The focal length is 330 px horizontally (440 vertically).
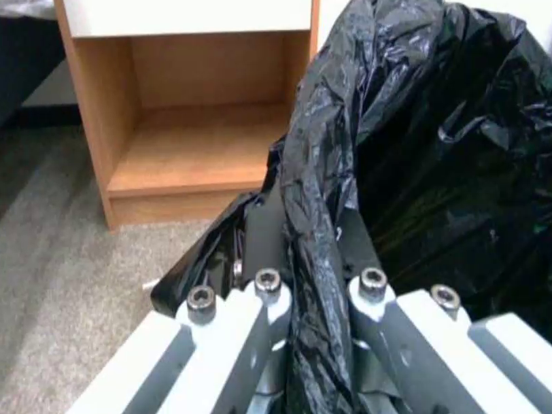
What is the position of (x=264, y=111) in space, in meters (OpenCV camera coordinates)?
(-0.030, -0.183, 0.845)

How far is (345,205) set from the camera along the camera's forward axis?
11.5 centimetres

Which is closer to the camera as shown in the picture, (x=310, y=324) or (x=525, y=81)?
(x=310, y=324)

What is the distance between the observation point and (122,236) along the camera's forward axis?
63.0 centimetres

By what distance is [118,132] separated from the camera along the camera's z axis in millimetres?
680

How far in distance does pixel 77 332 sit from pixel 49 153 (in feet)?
1.63

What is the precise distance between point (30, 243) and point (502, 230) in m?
0.73

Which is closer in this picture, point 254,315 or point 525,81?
point 254,315

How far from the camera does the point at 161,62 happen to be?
2.670ft

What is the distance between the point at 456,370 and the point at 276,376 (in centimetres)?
4.6

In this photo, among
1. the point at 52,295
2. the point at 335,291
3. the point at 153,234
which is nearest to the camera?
the point at 335,291

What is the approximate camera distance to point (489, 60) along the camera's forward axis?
0.540ft

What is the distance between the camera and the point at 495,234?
0.20 metres

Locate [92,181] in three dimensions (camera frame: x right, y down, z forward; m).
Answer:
(-0.423, -0.045, 0.745)

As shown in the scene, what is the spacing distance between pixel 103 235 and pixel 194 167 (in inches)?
7.90

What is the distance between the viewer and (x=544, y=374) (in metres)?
0.07

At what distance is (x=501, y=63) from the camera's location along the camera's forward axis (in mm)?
166

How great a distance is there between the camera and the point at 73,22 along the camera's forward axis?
47.9cm

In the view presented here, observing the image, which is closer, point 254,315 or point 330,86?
point 254,315

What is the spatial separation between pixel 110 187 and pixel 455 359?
652 millimetres

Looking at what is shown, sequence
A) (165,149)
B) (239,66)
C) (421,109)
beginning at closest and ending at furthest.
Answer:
1. (421,109)
2. (165,149)
3. (239,66)

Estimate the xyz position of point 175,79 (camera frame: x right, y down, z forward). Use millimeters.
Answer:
(-259, -246, 836)

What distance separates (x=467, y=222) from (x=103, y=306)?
1.699 ft
